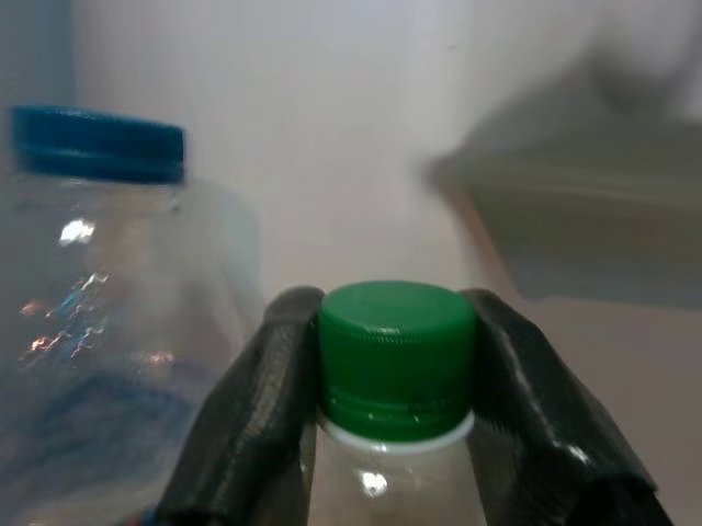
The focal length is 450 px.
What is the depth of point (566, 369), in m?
0.069
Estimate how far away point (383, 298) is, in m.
0.080
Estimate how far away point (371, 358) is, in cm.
6.8
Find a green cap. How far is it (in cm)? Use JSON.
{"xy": [396, 339], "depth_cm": 6.8}
